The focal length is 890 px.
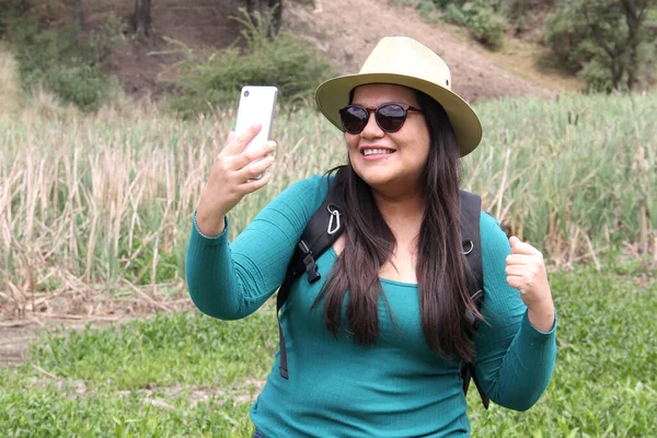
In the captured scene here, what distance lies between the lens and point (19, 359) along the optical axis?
5.07 m

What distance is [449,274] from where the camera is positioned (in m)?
2.08

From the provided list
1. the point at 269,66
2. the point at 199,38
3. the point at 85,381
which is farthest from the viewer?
the point at 199,38

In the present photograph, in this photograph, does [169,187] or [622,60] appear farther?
[622,60]

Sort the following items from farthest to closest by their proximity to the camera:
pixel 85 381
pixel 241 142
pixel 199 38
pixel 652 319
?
pixel 199 38 > pixel 652 319 > pixel 85 381 > pixel 241 142

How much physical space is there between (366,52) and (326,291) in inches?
1003

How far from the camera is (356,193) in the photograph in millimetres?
2193

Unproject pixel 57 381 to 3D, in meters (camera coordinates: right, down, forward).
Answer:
(-1.41, 0.85, 4.64)

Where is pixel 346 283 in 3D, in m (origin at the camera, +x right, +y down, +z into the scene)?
(0.04, 0.14, 2.02)

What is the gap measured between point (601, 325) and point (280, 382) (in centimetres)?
378

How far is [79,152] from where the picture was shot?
726 cm

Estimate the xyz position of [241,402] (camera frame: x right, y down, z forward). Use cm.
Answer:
(-41, 87, 421)

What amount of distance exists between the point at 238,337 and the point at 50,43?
17.3 meters

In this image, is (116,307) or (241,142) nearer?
(241,142)

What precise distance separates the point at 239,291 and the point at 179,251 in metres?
4.48

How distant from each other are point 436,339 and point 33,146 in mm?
5661

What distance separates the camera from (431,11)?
32.9m

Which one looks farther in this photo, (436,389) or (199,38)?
(199,38)

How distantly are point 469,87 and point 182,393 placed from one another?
22.4 meters

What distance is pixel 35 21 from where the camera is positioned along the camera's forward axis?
2192 cm

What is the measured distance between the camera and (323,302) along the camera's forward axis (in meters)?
2.03

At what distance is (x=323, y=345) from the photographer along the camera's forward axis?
2068mm

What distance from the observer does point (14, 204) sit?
6.77 metres
